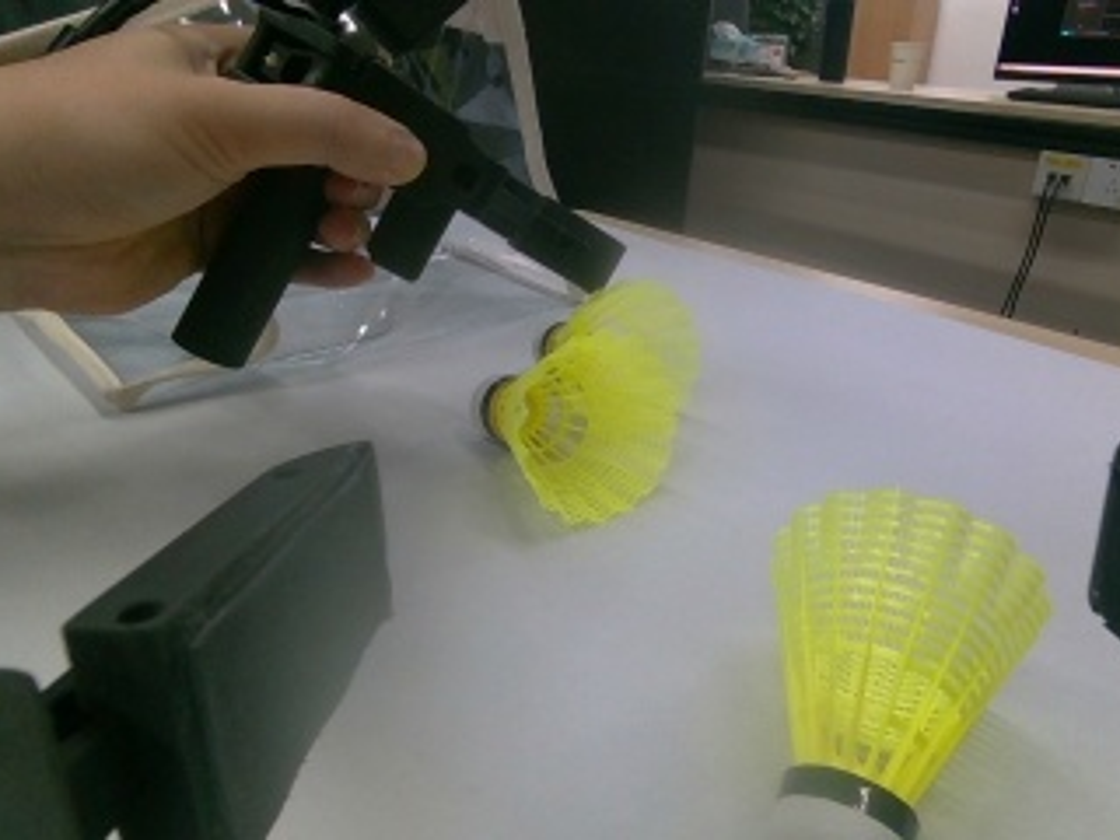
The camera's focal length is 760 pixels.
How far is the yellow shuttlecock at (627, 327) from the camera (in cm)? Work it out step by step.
Real span ≈ 5.1 cm
Opposite edges: (577, 311), (697, 350)
Span in the image = √((697 − 577)² + (350 − 311)²) = 126 px
Depth = focal length × real span ÷ span in the image = 760 × 5.1 ÷ 126 = 30.8 cm
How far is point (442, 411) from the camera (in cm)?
32.8
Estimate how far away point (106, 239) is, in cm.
21.9
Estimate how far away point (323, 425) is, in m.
0.312
